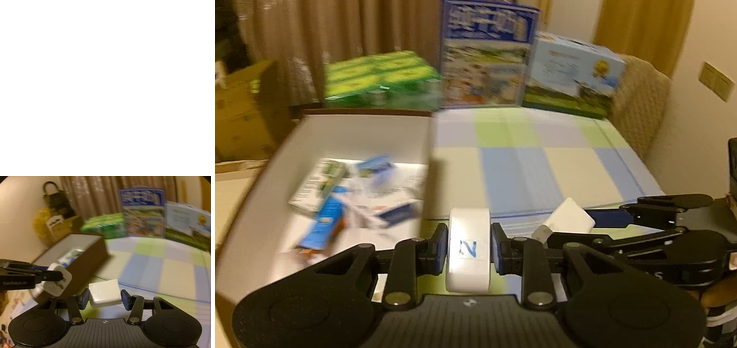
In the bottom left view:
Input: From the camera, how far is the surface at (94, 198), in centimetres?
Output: 134.3
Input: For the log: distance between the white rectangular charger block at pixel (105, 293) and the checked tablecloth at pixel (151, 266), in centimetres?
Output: 28.8
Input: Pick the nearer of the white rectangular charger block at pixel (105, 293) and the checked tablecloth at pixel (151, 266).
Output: white rectangular charger block
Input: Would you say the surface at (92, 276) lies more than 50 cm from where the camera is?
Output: No
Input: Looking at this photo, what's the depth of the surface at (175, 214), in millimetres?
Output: 336
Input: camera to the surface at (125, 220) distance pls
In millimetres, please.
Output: 491
